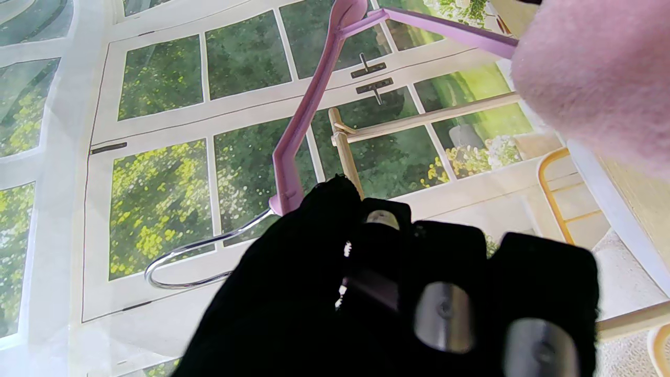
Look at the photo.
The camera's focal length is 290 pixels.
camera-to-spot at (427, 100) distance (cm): 55.4
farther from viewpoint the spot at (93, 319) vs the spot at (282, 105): spot at (282, 105)
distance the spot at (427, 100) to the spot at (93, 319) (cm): 65.9
